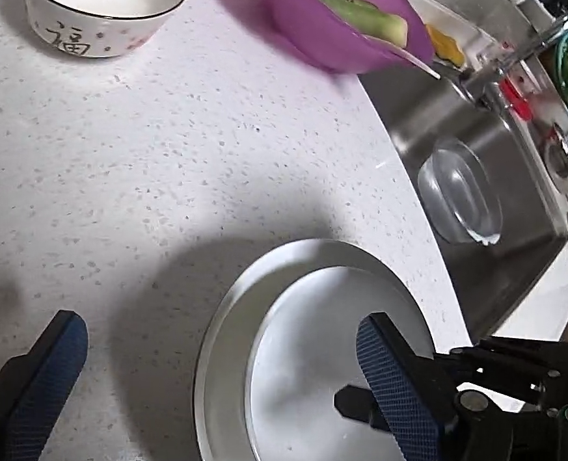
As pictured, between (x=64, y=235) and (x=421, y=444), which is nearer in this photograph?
(x=421, y=444)

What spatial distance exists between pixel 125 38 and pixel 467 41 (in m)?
0.727

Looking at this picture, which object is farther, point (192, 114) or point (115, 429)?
point (192, 114)

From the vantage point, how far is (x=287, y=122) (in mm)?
276

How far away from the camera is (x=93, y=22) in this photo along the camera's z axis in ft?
0.559

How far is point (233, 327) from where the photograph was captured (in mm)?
140

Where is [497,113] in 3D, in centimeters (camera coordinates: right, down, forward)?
(42.6, -21.9, 68.6)

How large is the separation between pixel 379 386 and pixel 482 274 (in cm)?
79.4

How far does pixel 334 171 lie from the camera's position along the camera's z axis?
0.939 feet

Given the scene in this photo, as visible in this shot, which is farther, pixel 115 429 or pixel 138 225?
pixel 138 225

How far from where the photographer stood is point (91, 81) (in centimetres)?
19.5

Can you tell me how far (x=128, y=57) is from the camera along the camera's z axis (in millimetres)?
216

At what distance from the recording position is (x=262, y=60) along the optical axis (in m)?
0.287

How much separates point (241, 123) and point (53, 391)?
205 mm

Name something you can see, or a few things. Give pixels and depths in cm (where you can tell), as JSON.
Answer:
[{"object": "purple plastic basin", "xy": [309, 29]}, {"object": "white speckled stone countertop", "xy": [103, 184], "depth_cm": 18.1}, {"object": "tap", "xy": [520, 54], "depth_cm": 59.3}, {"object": "clear glass bowl", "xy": [460, 196]}]

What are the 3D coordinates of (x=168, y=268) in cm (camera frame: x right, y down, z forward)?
(-5.5, 1.9, 18.7)

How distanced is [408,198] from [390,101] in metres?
0.343

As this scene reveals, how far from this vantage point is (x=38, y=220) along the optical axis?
155 mm
